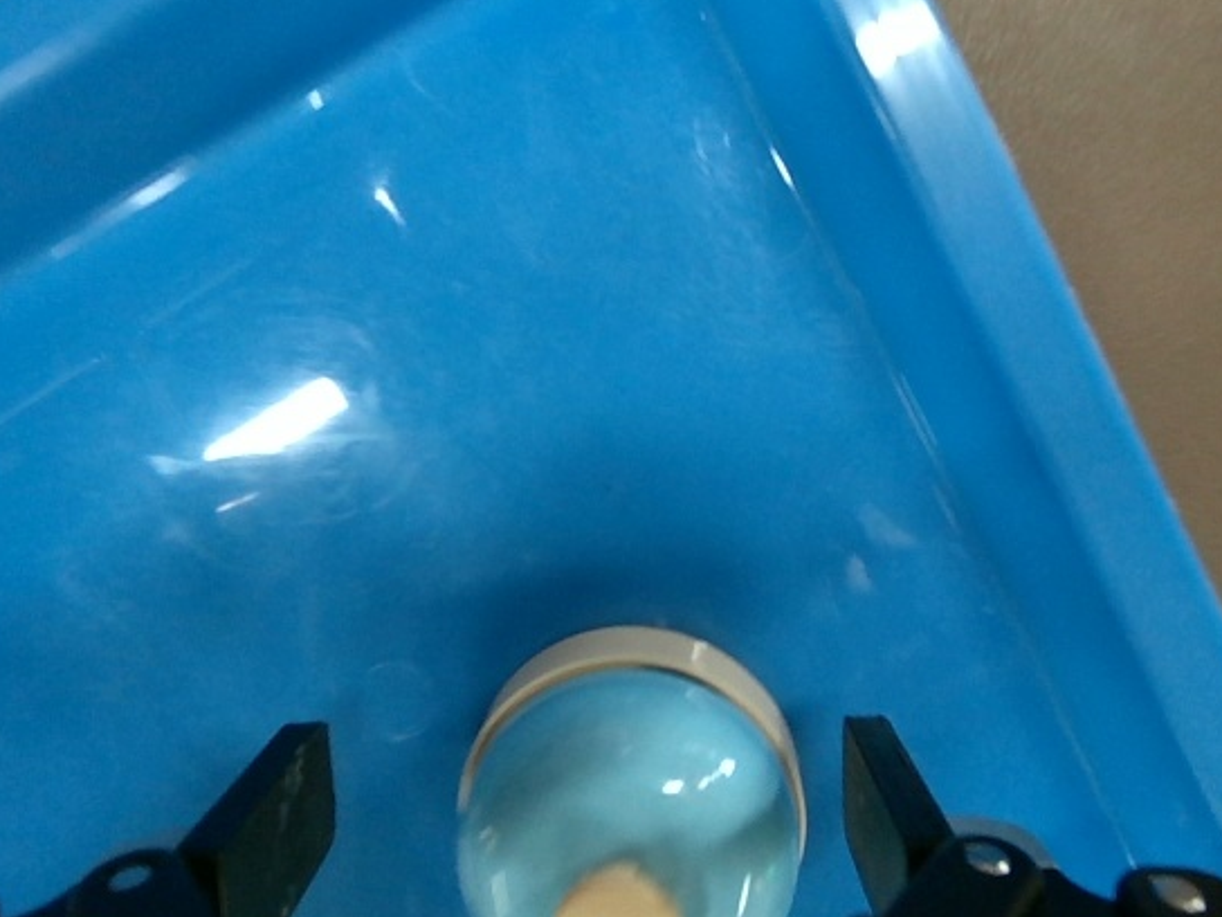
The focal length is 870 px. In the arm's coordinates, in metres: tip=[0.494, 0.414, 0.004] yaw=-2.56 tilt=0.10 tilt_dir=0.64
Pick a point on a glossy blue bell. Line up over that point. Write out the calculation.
Glossy blue bell: at (630, 785)
Going straight down, the gripper lands at: (588, 735)
Gap right in the picture ≈ 0.011 m
Gap up in the picture ≈ 0.006 m (as if seen from straight overhead; perspective puts the point's pixel below the landing spot)
Picture right, in the arm's axes = (cos(yaw), sin(yaw)) = (cos(-2.56), sin(-2.56)) = (-0.836, -0.549)
Picture up, in the arm's axes = (-sin(yaw), cos(yaw)) = (0.549, -0.836)
Move = gap right · picture right + gap up · picture up = 0.011 · (-0.836, -0.549) + 0.006 · (0.549, -0.836) = (-0.006, -0.011) m
Goal = tip + move = (0.494, 0.414) + (-0.006, -0.011) = (0.488, 0.403) m
Distance to move = √((-0.006)² + (-0.011)²) = 0.013 m
Lined up before moving (within 0.02 m)? 0.013 < 0.02, so yes
